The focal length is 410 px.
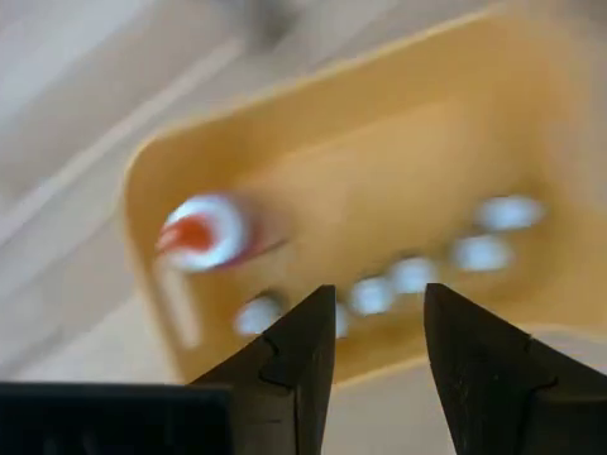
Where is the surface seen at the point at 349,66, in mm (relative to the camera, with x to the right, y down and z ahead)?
(19, -66, 168)

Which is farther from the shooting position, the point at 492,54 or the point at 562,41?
the point at 562,41

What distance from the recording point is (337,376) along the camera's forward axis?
20.2 centimetres

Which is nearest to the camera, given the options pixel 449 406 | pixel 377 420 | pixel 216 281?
pixel 449 406

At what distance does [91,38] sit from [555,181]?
0.913ft

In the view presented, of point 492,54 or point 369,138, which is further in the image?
point 369,138

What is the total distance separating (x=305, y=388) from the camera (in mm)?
64

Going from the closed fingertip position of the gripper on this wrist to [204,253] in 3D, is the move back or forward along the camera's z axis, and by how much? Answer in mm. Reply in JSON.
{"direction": "forward", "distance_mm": 43}

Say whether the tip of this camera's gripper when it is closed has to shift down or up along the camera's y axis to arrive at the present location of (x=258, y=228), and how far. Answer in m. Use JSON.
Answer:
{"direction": "up", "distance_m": 0.020}

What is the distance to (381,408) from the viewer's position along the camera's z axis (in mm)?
245

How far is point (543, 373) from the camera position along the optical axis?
0.059 metres

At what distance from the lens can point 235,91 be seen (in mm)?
249

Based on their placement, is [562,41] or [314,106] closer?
[314,106]

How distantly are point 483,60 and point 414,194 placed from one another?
3.08 inches

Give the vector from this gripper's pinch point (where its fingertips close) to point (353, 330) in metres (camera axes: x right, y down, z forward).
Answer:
(0.012, 0.040, 0.129)

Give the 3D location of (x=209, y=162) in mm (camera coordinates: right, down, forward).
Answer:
(-47, -32, 208)

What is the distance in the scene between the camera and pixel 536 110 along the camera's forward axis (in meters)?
0.193

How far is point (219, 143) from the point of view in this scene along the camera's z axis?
0.201m

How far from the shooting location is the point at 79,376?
264mm

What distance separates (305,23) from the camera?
0.802 feet

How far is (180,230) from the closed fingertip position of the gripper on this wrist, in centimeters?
7.4

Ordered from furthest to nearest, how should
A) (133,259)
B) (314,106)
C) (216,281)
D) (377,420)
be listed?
1. (377,420)
2. (216,281)
3. (314,106)
4. (133,259)

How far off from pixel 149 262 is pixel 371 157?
0.132 metres

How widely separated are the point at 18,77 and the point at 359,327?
0.258 m

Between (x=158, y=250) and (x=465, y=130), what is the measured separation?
0.178 metres

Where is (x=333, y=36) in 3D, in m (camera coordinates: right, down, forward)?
(0.018, -0.114, 0.243)

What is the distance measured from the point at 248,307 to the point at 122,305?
96 mm
